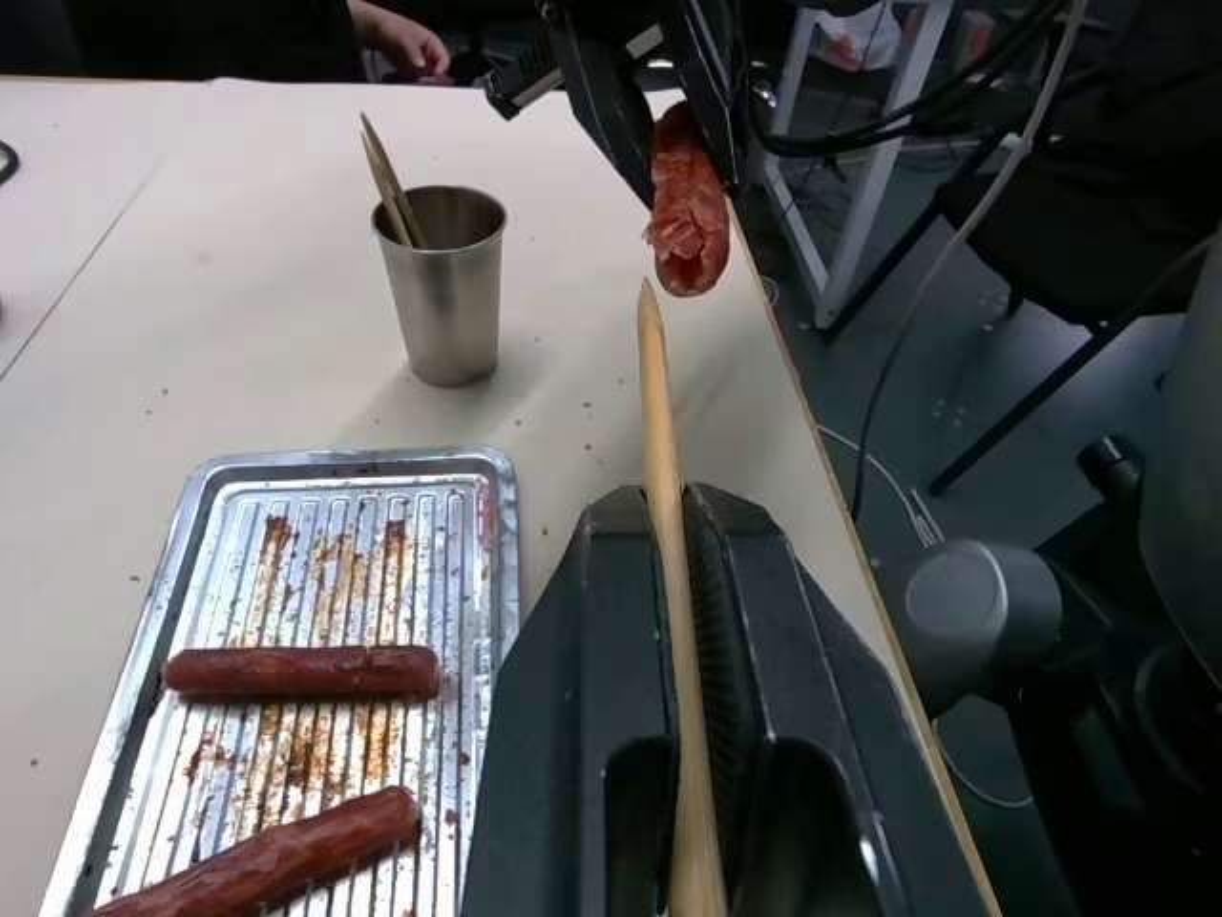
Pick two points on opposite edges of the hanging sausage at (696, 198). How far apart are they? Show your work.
Real size ≈ 1.7 cm
Opposite edges: (653, 198), (726, 198)
Size in pixels = 726 - 653 = 73 px
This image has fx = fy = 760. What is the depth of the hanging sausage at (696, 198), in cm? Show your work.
Depth = focal length * real size / size in pixels = 760 * 1.7 / 73 = 17.7 cm
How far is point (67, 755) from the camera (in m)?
0.243
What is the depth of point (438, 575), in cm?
29.7
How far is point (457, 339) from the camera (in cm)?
36.1
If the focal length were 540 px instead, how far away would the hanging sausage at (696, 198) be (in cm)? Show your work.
Depth = focal length * real size / size in pixels = 540 * 1.7 / 73 = 12.6 cm
